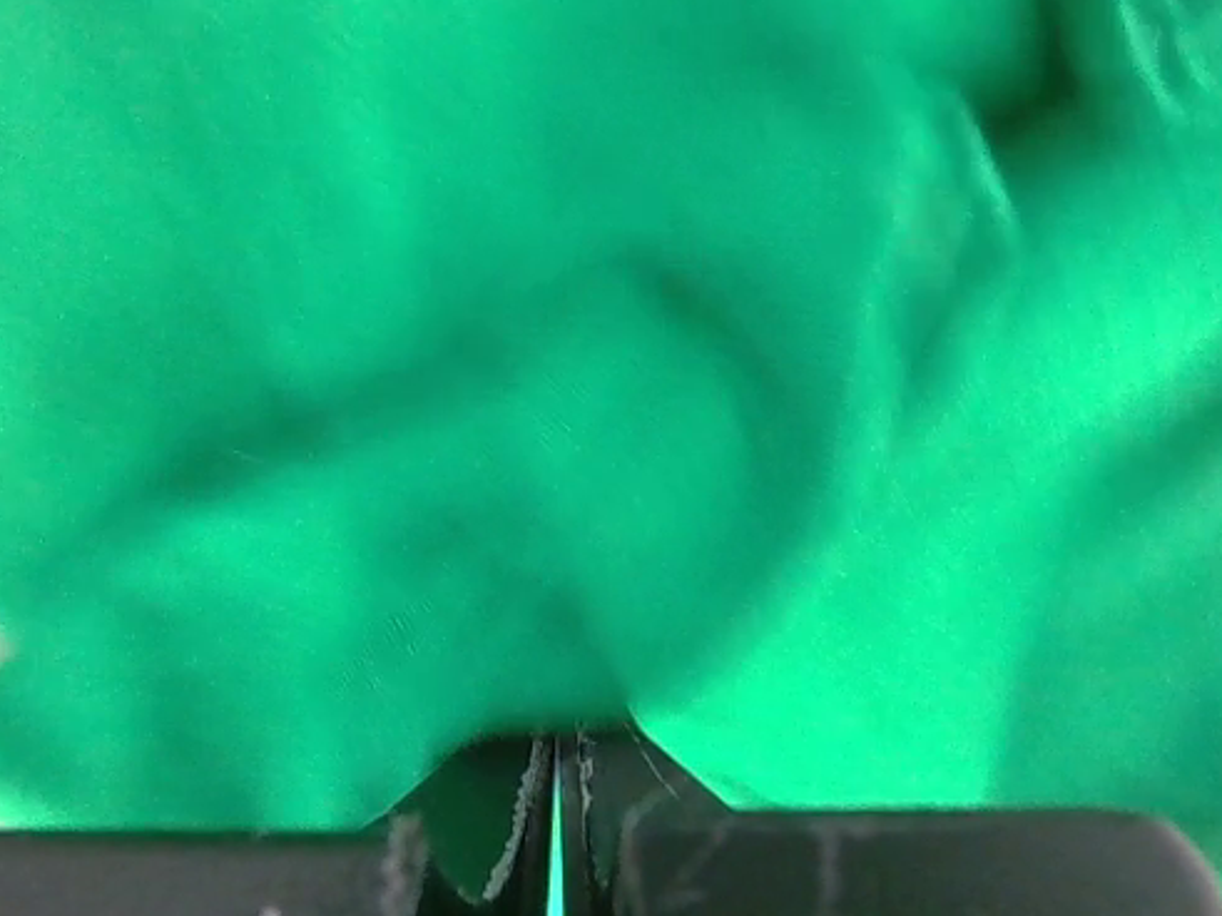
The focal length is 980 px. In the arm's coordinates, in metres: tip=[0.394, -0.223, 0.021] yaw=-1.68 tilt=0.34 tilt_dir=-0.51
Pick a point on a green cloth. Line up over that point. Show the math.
Green cloth: at (817, 357)
Spot straight below the gripper: (562, 667)
Offset right in the image ≈ 0.032 m
Offset up in the image ≈ 0.050 m
Image right, in the arm's axes = (cos(yaw), sin(yaw)) = (cos(-1.68), sin(-1.68)) = (-0.109, -0.994)
Image up, in the arm's axes = (-sin(yaw), cos(yaw)) = (0.994, -0.109)
Move = offset right × image right + offset up × image up = 0.032 × (-0.109, -0.994) + 0.050 × (0.994, -0.109) = (0.046, -0.037) m
Target = tip + move = (0.394, -0.223) + (0.046, -0.037) = (0.440, -0.260) m
Length of the move = √(0.046² + (-0.037)²) = 0.059 m
Lined up before the move (within 0.02 m)? 0.059 ≥ 0.02, so no
